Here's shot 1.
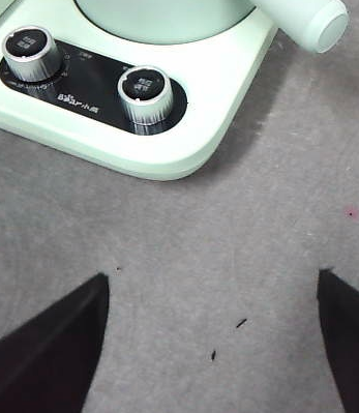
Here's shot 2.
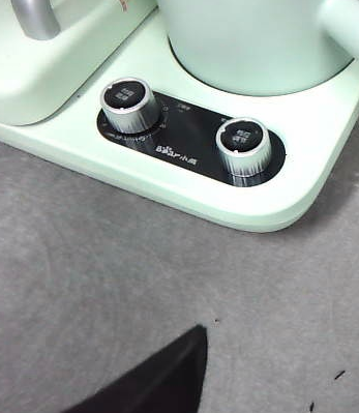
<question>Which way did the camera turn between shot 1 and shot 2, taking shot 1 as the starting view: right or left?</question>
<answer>left</answer>
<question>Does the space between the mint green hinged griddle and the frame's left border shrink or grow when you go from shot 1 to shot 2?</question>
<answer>grow</answer>
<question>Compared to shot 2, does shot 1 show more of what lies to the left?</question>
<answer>no</answer>
